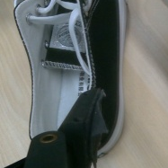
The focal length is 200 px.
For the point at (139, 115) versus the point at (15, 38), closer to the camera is the point at (139, 115).
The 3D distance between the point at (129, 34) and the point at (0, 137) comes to one hundred eighty-eight millimetres.
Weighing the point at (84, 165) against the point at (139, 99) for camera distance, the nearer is the point at (84, 165).
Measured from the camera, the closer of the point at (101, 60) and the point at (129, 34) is the point at (101, 60).
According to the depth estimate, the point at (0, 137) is two hundred forty-four millimetres from the camera.
